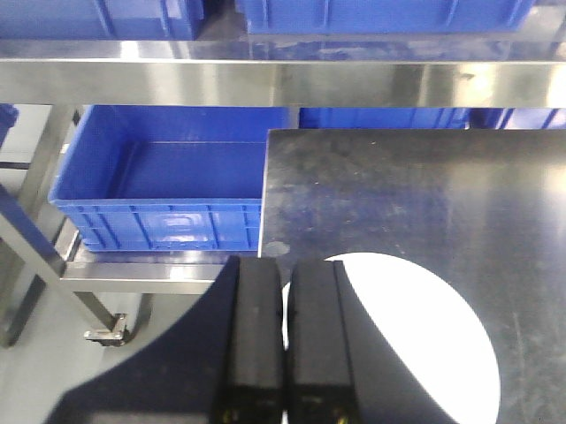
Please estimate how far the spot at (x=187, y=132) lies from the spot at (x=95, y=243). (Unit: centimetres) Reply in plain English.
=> A straight line from the spot at (x=187, y=132) to the spot at (x=95, y=243) would be 34.3 cm long.
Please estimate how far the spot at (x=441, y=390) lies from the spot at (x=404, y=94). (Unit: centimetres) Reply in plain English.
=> A straight line from the spot at (x=441, y=390) to the spot at (x=404, y=94) would be 28.8 cm long.
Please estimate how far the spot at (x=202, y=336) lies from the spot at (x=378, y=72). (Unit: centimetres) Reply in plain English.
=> A straight line from the spot at (x=202, y=336) to the spot at (x=378, y=72) would be 41.6 cm long.
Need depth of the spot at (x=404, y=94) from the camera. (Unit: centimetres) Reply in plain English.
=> The estimated depth of the spot at (x=404, y=94) from the camera is 47.0 cm.
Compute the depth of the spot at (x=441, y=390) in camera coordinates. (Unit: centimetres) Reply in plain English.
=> The spot at (x=441, y=390) sits 33.8 cm from the camera.
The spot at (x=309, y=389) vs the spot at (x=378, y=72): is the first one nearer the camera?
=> Yes.
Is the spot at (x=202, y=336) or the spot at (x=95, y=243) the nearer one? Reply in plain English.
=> Between the spot at (x=202, y=336) and the spot at (x=95, y=243), the one closer to the camera is the spot at (x=202, y=336).
